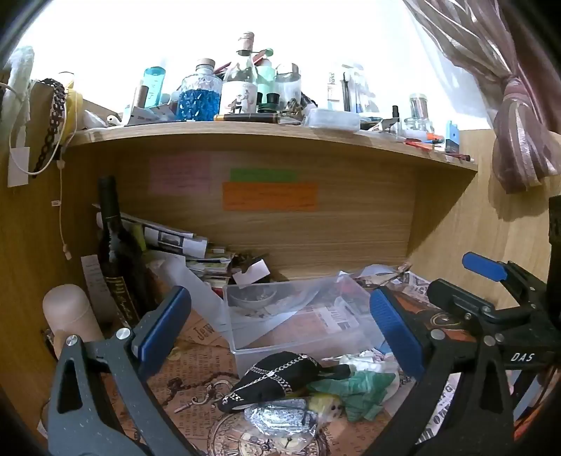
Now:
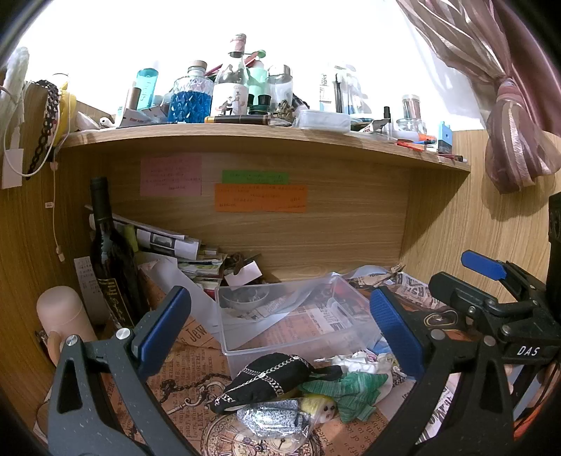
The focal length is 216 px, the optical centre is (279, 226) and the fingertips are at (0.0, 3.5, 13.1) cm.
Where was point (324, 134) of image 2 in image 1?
[334, 133]
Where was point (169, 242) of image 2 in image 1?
[178, 241]
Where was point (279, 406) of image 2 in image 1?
[286, 405]
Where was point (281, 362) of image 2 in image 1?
[289, 361]
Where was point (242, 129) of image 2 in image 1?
[252, 127]
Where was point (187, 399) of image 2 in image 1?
[194, 398]
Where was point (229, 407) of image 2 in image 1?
[237, 405]
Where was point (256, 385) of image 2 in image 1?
[264, 384]
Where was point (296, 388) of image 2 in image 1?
[305, 387]
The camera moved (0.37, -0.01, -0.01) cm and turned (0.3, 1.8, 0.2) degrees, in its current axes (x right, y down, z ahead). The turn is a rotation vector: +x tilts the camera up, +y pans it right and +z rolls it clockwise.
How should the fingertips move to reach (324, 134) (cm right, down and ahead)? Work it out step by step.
Same point in image 1: (334, 133)
Lens distortion: small
Without the rotation = (334, 133) rotated by (-0.3, -1.8, -0.2) degrees = (326, 135)
Shift in x = 326 - 324 = 2 px, too small to triangulate
Depth: about 24.8 cm
Right of the camera: about 5.6 cm
Down from the camera: about -11.4 cm
Offset = (right, down, depth) - fingertips = (5.6, -11.4, 24.8) - (0.0, 3.5, 13.1) = (5.6, -14.9, 11.7) cm
Between the fingers? no
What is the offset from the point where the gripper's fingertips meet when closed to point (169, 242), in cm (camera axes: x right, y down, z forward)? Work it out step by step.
Same point in image 1: (178, 241)
Lens distortion: small
Without the rotation = (178, 241) rotated by (-0.3, -1.8, -0.2) degrees = (170, 243)
Shift in x = 170 - 169 = 1 px, too small to triangulate
Depth: about 32.3 cm
Right of the camera: about -18.2 cm
Down from the camera: about 2.7 cm
Offset = (right, down, depth) - fingertips = (-18.2, 2.7, 32.3) - (0.0, 3.5, 13.1) = (-18.2, -0.8, 19.2) cm
Between the fingers? no
